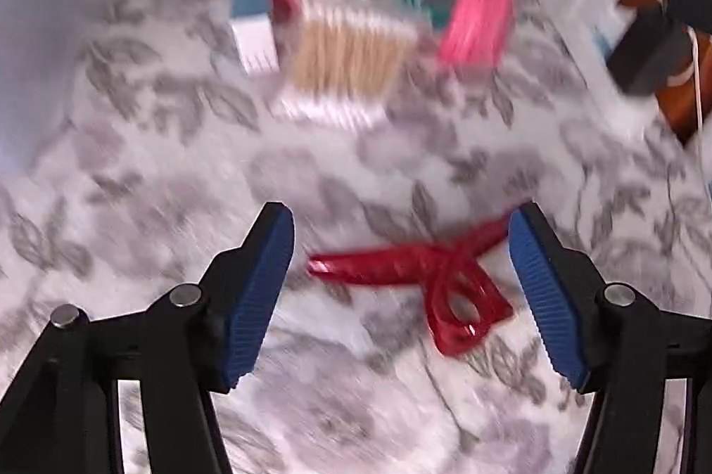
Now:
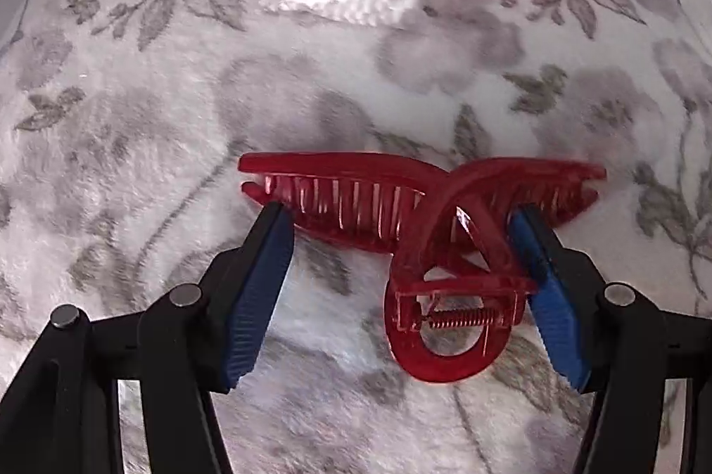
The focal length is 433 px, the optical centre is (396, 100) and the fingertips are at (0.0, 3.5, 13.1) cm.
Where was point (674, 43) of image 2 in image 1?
[577, 121]
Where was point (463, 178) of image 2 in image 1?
[421, 233]
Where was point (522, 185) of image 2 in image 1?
[460, 236]
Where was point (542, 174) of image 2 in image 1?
[474, 228]
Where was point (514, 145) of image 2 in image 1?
[453, 208]
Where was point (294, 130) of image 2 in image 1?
[306, 202]
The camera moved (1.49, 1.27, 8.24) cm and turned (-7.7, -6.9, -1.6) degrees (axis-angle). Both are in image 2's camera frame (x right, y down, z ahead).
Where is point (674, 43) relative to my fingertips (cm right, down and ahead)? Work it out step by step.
Same point in image 1: (577, 121)
Lens distortion: too large to triangulate
Depth: about 21.8 cm
Right of the camera: about 16.6 cm
Down from the camera: about -3.3 cm
From the fingertips = (right, down, depth) - fingertips = (16.6, -3.3, 21.8) - (0.0, 3.5, 13.1) = (16.6, -6.8, 8.7) cm
Between the fingers? no
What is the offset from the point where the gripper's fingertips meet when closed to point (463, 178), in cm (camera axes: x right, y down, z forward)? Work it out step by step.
Same point in image 1: (421, 233)
Lens distortion: small
With the camera's turn undone = (421, 233) rotated by (7.7, 6.9, 1.6) degrees = (469, 174)
Parallax in x = 469 - 463 = 6 px, too small to triangulate
Depth: about 11.5 cm
Right of the camera = (x - centre x) * depth / focal length = (463 - 396) * 11.5 / 433 = 1.8 cm
Down from the camera = (y - centre y) * depth / focal length = (178 - 100) * 11.5 / 433 = 2.1 cm
From the fingertips = (right, down, depth) - fingertips = (1.8, 2.1, 11.5) - (0.0, 3.5, 13.1) = (1.8, -1.4, -1.6) cm
Between the fingers? maybe
